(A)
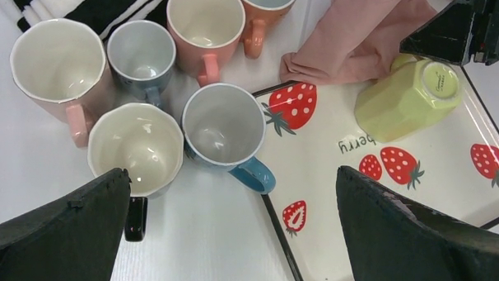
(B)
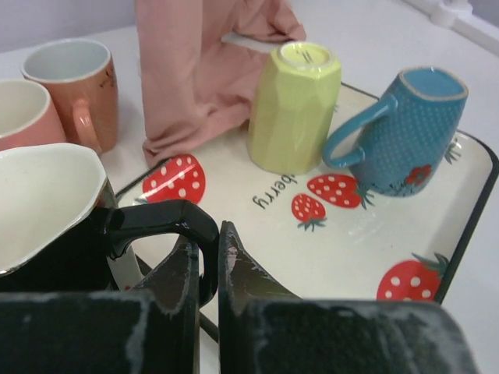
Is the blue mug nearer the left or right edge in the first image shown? Left
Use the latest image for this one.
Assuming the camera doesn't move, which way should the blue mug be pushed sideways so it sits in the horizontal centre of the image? Left
